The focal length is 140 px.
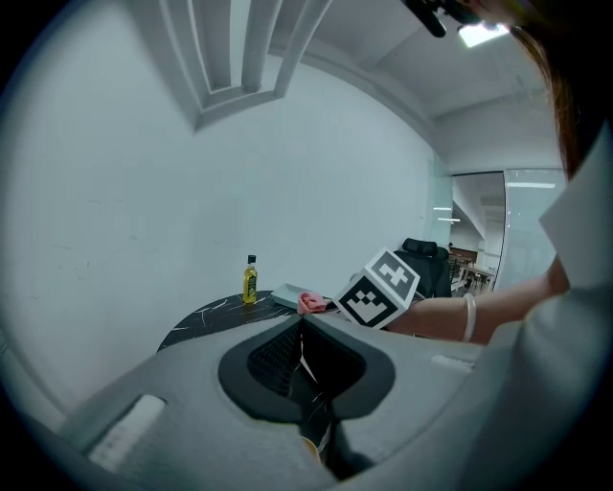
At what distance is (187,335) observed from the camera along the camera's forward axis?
31.5 centimetres

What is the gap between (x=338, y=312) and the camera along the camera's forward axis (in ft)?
0.75

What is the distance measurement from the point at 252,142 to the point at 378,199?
113.8 cm

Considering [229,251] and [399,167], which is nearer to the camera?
[229,251]

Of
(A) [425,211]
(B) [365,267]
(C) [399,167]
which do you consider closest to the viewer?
(B) [365,267]

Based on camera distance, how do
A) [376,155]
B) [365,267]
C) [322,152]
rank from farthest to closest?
[376,155]
[322,152]
[365,267]

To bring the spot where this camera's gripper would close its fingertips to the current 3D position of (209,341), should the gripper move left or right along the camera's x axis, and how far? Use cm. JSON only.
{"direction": "left", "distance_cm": 5.8}

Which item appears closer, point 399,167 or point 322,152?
point 322,152

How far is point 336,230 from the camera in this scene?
110.2cm

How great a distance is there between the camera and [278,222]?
94.2cm

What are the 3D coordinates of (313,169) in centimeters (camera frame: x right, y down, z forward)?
(7.3, -53.0, 96.9)

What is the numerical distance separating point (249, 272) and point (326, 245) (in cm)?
66.1

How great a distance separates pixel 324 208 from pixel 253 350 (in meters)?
1.04

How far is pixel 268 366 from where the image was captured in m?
0.07

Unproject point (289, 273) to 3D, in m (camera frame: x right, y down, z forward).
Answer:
(-0.098, 0.220, 1.020)

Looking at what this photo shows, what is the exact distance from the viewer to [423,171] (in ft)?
4.85

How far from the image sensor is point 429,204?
1.59 m

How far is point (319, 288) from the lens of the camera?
3.686ft

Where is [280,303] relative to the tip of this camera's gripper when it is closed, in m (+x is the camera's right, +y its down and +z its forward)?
(-0.111, 0.215, 0.501)

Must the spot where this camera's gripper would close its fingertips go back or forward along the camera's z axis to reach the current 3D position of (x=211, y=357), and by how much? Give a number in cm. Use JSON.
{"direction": "back", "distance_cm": 6.1}

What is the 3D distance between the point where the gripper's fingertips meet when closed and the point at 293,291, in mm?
669

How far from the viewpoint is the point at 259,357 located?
0.197 ft

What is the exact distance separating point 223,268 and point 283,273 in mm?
400

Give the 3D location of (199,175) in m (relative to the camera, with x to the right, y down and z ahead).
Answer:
(-0.634, -0.417, 0.726)

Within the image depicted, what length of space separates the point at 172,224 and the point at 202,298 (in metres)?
0.51

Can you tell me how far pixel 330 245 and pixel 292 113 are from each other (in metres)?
1.04

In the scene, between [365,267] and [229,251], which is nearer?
[365,267]
